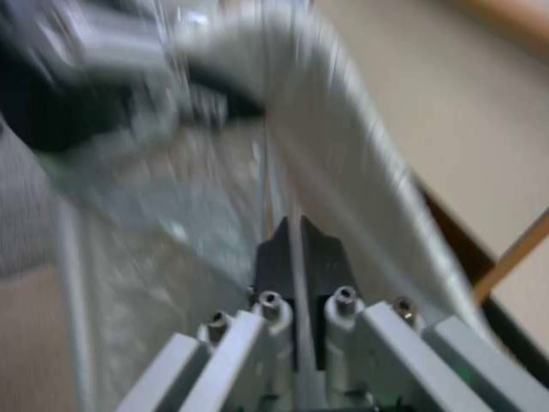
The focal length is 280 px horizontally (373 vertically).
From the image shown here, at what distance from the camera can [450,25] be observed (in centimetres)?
30.9

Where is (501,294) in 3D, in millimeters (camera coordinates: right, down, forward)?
(501, 145, 607)

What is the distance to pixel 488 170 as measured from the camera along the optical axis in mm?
308

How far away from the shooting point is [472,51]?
0.297m

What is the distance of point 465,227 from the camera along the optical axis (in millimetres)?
343

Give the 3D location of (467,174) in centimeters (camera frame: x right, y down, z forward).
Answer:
(22.8, -2.8, 32.6)

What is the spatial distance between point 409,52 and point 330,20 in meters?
0.140

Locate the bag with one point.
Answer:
(171, 241)

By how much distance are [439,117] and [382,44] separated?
0.108 meters

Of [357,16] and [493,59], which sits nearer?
[493,59]

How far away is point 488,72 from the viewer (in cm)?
29.0

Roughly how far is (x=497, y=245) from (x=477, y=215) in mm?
32

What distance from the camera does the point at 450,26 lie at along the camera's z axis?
1.013 ft

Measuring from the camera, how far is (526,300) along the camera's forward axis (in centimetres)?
57.5

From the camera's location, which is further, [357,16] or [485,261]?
[357,16]

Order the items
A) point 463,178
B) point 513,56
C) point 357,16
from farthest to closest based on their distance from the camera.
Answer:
point 357,16 → point 463,178 → point 513,56

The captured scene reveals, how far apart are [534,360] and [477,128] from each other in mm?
522

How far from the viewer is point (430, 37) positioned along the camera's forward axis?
0.328m
